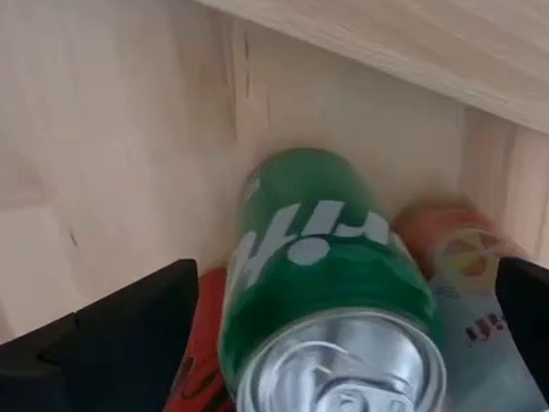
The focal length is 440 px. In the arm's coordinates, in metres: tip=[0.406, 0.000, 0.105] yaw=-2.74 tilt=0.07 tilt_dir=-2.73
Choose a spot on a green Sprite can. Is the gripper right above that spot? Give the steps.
Green Sprite can: pixel (322, 284)
Where the gripper would land: (353, 272)
Offset right in the picture ~ -0.008 m
Offset up in the picture ~ 0.000 m
Picture right, in the arm's axes = (cos(yaw), sin(yaw)) = (cos(-2.74), sin(-2.74)) = (-0.920, -0.391)
Picture up, in the arm's axes = (-sin(yaw), cos(yaw)) = (0.391, -0.920)
Move = offset right * picture right + offset up * picture up = -0.008 * (-0.920, -0.391) + 0.000 * (0.391, -0.920) = (0.007, 0.003) m
New position = tip + move = (0.406, 0.000) + (0.007, 0.003) = (0.413, 0.003) m
Length of the move = sqrt(0.007**2 + 0.003**2) = 0.008 m
Lined up (within 0.02 m)? 0.008 < 0.02, so yes
